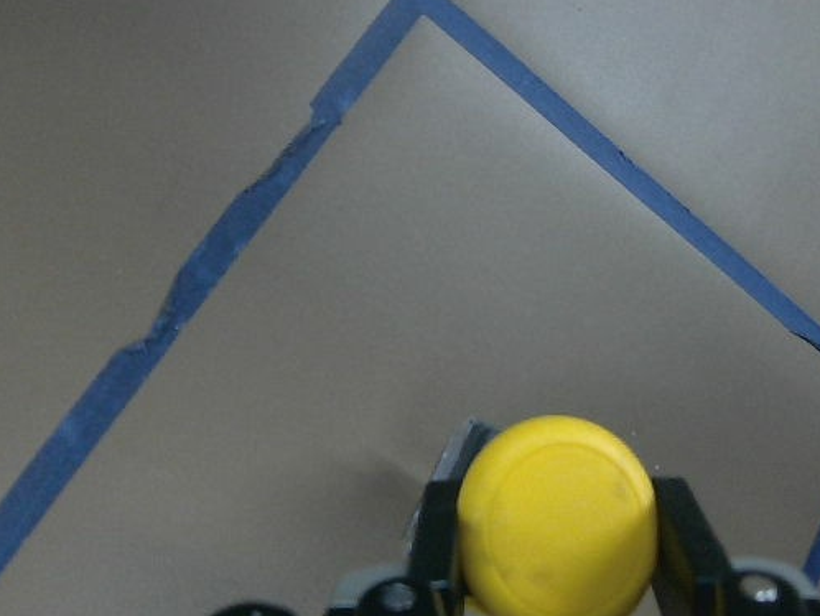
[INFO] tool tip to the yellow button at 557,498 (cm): 2.2
